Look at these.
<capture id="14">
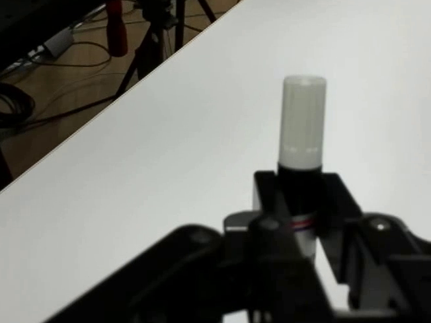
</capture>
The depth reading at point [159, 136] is 42.5 centimetres.
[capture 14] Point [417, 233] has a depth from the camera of 39.1 centimetres.
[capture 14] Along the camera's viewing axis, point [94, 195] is 38.7 centimetres out.
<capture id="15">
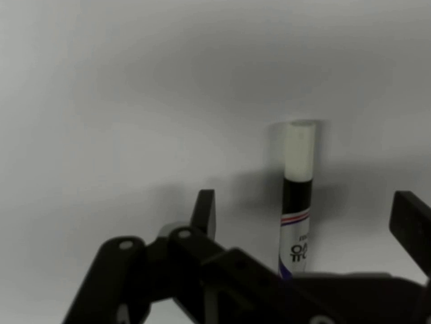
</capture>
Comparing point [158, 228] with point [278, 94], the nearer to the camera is point [278, 94].
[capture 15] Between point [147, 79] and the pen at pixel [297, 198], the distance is 9.5 centimetres.
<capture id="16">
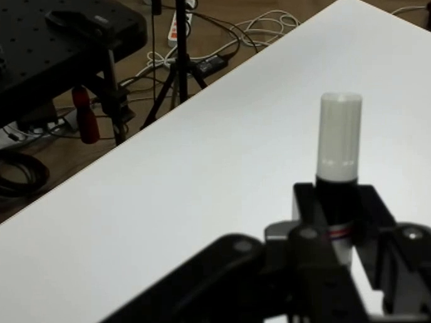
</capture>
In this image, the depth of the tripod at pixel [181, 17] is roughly 100.0 centimetres.
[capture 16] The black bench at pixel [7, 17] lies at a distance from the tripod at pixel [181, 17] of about 48.2 centimetres.
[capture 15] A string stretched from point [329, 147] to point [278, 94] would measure 3.9 centimetres.
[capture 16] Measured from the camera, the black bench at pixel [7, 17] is 57.3 centimetres away.
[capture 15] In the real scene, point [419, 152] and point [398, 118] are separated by 2.3 centimetres, point to point.
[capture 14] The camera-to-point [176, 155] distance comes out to 41.6 centimetres.
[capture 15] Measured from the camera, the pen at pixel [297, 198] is 16.8 centimetres away.
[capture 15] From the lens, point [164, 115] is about 16.8 centimetres away.
